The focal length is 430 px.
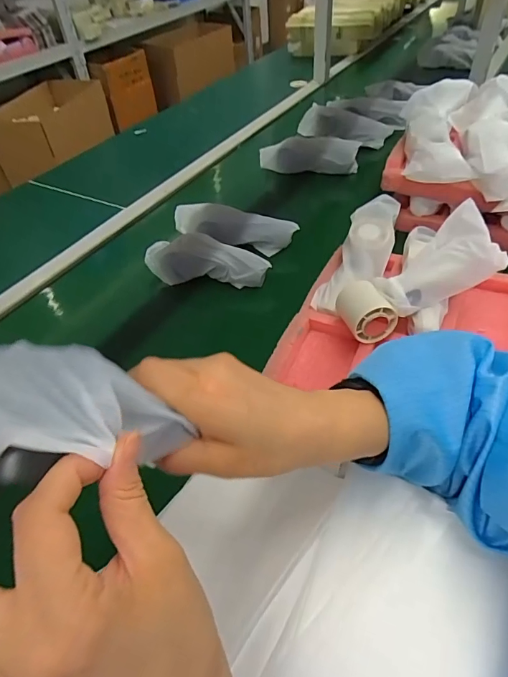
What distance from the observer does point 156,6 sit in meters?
2.266

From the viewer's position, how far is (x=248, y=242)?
681 millimetres

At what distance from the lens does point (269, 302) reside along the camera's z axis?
65.5cm

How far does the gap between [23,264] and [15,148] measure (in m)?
1.191

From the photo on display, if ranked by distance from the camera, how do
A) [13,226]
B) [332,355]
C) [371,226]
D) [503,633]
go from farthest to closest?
[13,226], [371,226], [332,355], [503,633]

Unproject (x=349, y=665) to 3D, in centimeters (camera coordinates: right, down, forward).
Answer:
(6.4, 22.0, 28.6)

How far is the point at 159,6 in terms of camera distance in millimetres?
2281

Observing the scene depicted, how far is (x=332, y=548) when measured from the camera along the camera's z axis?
0.335m

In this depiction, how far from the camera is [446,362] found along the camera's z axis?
1.143 feet

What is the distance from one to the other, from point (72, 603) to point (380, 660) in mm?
242

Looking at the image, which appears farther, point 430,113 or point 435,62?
point 435,62

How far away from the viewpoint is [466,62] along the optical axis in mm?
1198

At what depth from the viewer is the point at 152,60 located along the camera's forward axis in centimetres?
226.9

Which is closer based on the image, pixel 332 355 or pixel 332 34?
pixel 332 355

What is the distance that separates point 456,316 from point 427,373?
0.243 m

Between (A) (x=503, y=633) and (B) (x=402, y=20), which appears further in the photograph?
(B) (x=402, y=20)

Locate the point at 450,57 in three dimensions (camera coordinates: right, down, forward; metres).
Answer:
(0.564, -0.807, 1.226)

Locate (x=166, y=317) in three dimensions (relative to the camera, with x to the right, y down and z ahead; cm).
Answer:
(-13.4, -3.2, 65.0)

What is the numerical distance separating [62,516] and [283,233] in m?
0.575

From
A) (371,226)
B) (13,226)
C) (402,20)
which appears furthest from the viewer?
(402,20)

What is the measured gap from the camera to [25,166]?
183.8cm

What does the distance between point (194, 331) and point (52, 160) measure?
1.641 m

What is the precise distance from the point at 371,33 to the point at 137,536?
5.261ft
